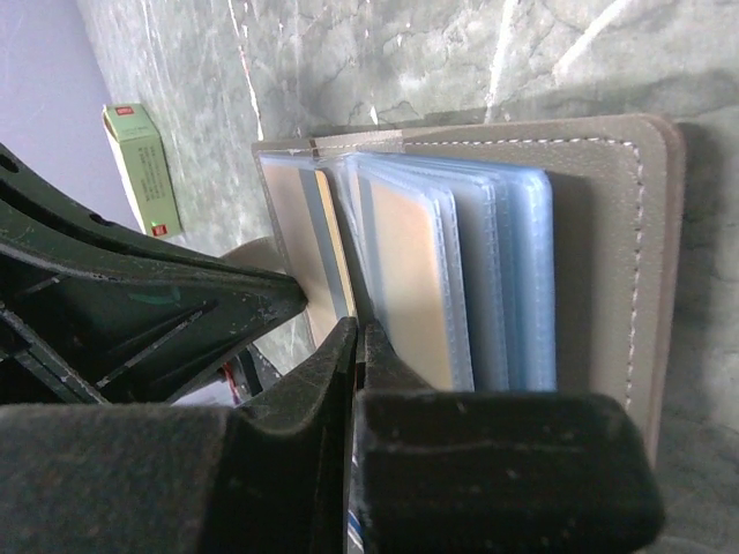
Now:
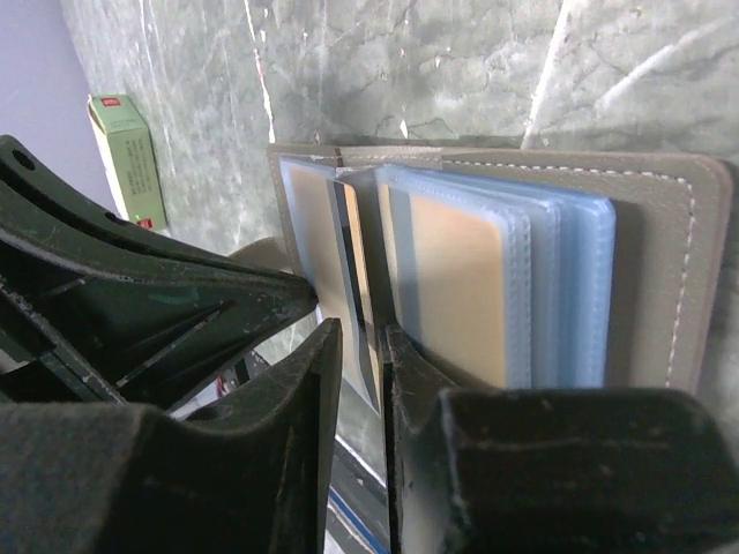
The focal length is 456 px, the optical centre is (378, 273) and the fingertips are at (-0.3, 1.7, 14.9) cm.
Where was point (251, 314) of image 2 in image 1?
[236, 314]
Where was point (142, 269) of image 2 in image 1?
[119, 268]
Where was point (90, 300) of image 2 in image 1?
[68, 300]
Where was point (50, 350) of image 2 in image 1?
[25, 349]
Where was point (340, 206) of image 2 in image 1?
[317, 200]
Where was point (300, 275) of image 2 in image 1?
[290, 274]
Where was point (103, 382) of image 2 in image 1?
[82, 382]
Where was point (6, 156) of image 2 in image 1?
out of view
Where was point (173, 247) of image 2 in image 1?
[156, 247]
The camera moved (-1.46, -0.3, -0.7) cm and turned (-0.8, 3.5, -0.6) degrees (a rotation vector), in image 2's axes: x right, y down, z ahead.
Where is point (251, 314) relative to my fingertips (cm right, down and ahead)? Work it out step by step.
Same point in image 1: (236, 314)
Lens distortion: small
Corrected for the turn = (236, 314) rotated by (0.8, -3.5, 0.6) degrees = (205, 307)
Parallax in x = 205 - 251 = -46 px
Pixels from centre = 205 - 378 = -173 px
Depth = (focal length * move right - pixels from centre * move ahead) / parallax = (456 * (-1.46) - (-173) * (-0.7)) / (-46) = (-665.76 - 121.1) / (-46) = -786.86 / (-46) = 17.1 cm
Right of the camera = (x - centre x) * depth / focal length = (251 - 378) * 17.1 / 456 = -4.8 cm
Down from the camera = (y - centre y) * depth / focal length = (314 - 273) * 17.1 / 456 = 1.5 cm
Offset = (right, down, depth) - fingertips = (-4.8, 1.5, 17.1) - (-0.3, 1.7, 14.9) = (-4.5, -0.2, 2.2) cm
Would closing now pinch that exact spot? maybe
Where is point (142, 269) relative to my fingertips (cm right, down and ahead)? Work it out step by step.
Same point in image 1: (119, 268)
Lens distortion: small
Corrected for the turn = (119, 268) rotated by (0.8, -3.5, 0.6) degrees = (81, 258)
Parallax in x = 81 - 142 = -61 px
Pixels from centre = 81 - 378 = -297 px
Depth = (focal length * move right - pixels from centre * move ahead) / parallax = (456 * (-1.46) - (-297) * (-0.7)) / (-61) = (-665.76 - 207.9) / (-61) = -873.66 / (-61) = 14.3 cm
Right of the camera = (x - centre x) * depth / focal length = (142 - 378) * 14.3 / 456 = -7.4 cm
Down from the camera = (y - centre y) * depth / focal length = (269 - 273) * 14.3 / 456 = -0.1 cm
Offset = (right, down, depth) - fingertips = (-7.4, -0.1, 14.3) - (-0.3, 1.7, 14.9) = (-7.1, -1.8, -0.6) cm
Would closing now pinch that exact spot? no
